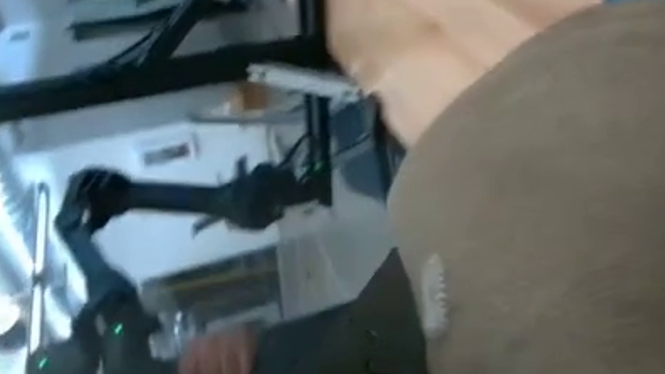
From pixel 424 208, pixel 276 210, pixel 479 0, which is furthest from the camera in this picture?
pixel 276 210

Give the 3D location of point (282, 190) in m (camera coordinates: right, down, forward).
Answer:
(-0.077, 0.005, 0.876)

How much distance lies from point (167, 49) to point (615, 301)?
67.1cm

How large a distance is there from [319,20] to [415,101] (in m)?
0.259

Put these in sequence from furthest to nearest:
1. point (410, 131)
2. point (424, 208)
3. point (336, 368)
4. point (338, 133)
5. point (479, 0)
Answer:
point (338, 133), point (410, 131), point (479, 0), point (424, 208), point (336, 368)

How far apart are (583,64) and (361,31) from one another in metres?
0.541

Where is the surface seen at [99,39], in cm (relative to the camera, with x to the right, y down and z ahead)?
(-214.7, -137.5, 516.4)

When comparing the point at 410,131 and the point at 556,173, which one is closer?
the point at 556,173

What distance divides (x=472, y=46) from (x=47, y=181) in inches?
218.77

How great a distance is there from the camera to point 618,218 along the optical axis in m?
0.066

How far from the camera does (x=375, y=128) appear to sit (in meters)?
0.617

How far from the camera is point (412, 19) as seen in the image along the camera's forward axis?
47.7 cm

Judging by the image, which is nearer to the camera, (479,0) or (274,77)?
(479,0)

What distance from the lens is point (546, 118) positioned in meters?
0.076

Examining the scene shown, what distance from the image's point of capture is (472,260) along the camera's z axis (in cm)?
7.2

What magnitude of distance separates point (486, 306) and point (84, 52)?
18.813ft

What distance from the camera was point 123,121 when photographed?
5.609 metres

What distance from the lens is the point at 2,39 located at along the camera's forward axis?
491.0 cm

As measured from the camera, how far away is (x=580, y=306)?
0.062 meters

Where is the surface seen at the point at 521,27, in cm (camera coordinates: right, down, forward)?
(12.1, -10.2, 33.7)

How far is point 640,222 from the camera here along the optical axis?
0.215ft

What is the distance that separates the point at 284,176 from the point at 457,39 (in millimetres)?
505

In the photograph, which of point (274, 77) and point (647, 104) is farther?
point (274, 77)
